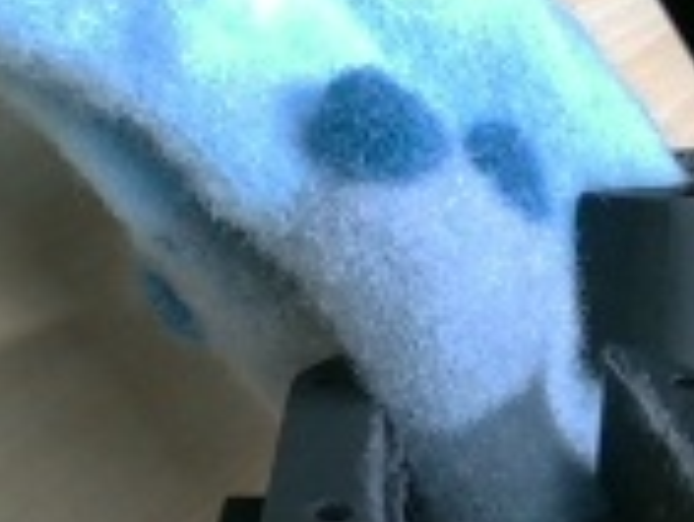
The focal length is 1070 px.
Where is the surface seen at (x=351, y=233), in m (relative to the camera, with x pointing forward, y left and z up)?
(0.089, 0.000, 0.002)

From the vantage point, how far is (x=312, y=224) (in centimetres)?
9.0

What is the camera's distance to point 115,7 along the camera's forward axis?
0.303ft

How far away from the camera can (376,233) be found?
8.9 centimetres

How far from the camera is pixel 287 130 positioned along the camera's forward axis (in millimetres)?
93

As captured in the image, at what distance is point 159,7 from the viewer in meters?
0.093

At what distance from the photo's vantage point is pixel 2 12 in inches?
3.65

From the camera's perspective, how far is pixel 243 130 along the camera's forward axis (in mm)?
92

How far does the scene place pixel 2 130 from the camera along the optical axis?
0.159 m

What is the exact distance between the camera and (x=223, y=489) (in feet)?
0.512

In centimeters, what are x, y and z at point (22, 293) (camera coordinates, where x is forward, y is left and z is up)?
(14.8, 4.4, -0.5)

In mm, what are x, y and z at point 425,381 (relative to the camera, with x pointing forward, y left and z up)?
(88, -7, -10)
